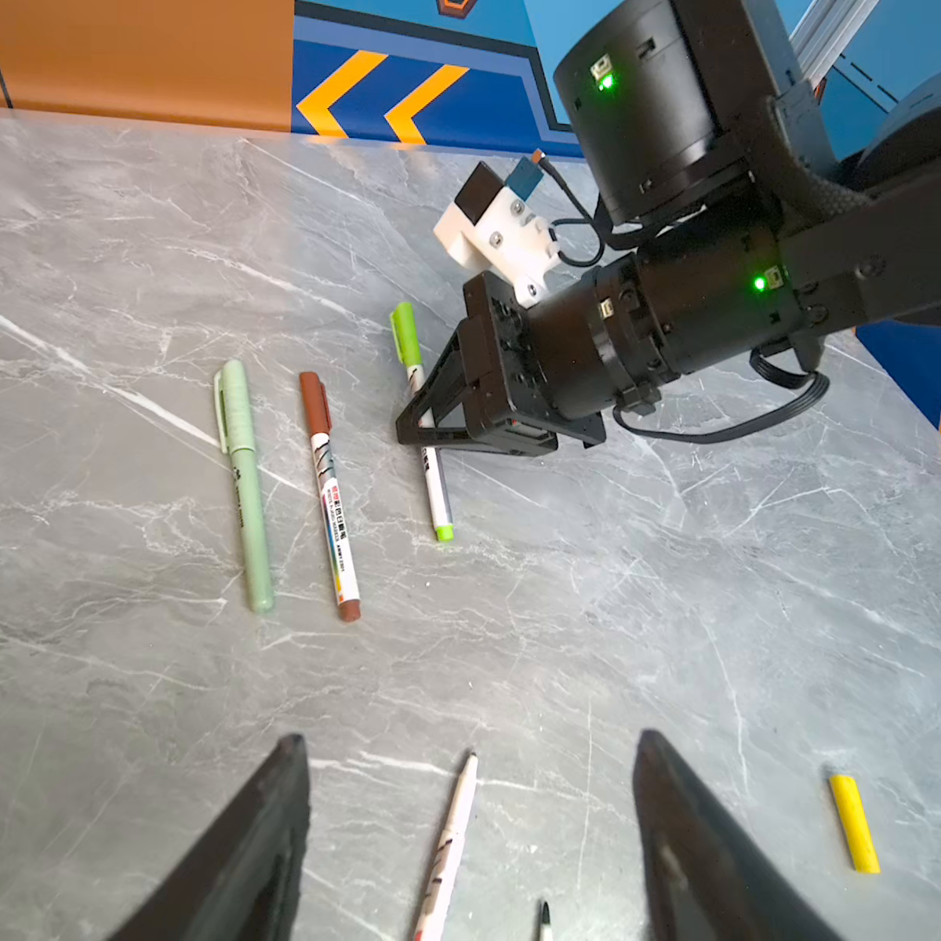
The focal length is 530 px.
Does the hand's line of travel pass the lime-capped pen seen at <437, 488> at a distance of 4.7 centimetres or less? Yes or no? Answer: No.
Looking at the gripper, is the capped sage-green pen seen at <246, 488> off to its left or its right? Answer: Left.
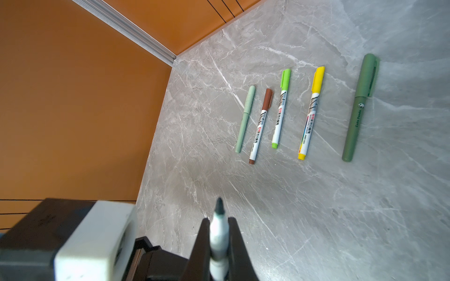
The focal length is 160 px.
Looking at the gripper, is the brown pen seen at <260, 127> off to its left or its right? Answer: Right.
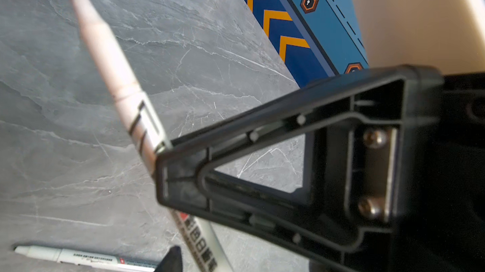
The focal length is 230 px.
Looking at the gripper, is the white pen seen at <108, 60> off to its left or its right? Answer: Left.
